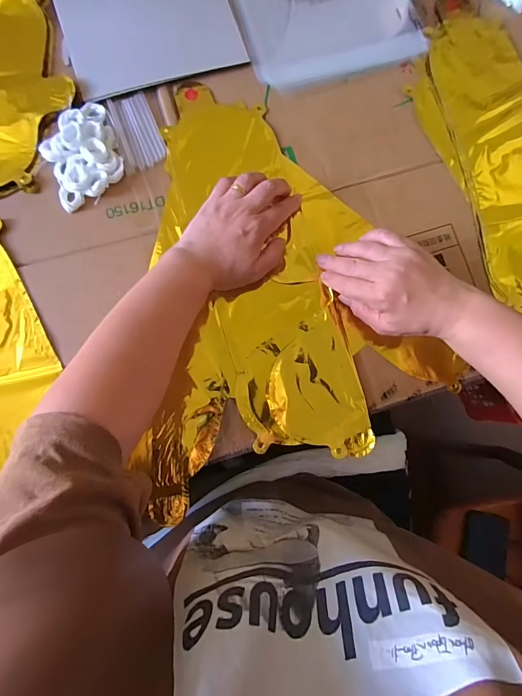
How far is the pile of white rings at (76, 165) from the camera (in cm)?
39.4
